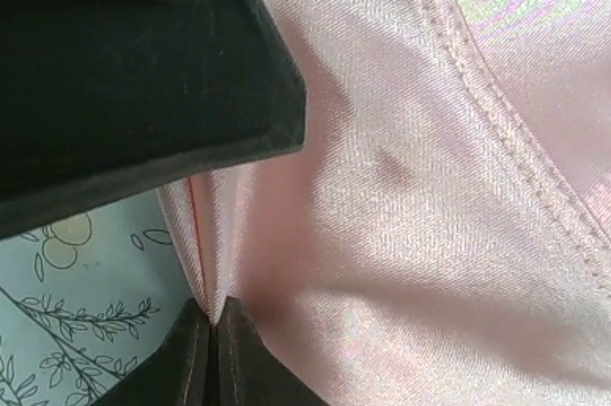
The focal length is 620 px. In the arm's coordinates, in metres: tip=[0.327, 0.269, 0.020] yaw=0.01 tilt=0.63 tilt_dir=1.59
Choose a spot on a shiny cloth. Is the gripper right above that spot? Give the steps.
Shiny cloth: pixel (488, 243)
Going straight down, the gripper lands at: (215, 313)
Offset right in the image ≈ 0.063 m
Offset up in the image ≈ 0.017 m
Image right, in the arm's axes = (cos(yaw), sin(yaw)) = (cos(0.01), sin(0.01)) = (1.000, 0.010)
Image up, in the arm's axes = (-sin(yaw), cos(yaw)) = (-0.010, 1.000)
Move = offset right × image right + offset up × image up = 0.063 × (1.000, 0.010) + 0.017 × (-0.010, 1.000) = (0.063, 0.018) m
Target = tip + move = (0.327, 0.269) + (0.063, 0.018) = (0.390, 0.287) m
Distance to move = √(0.063² + 0.018²) = 0.066 m
Lined up (within 0.02 m)? 0.066 ≥ 0.02, so no
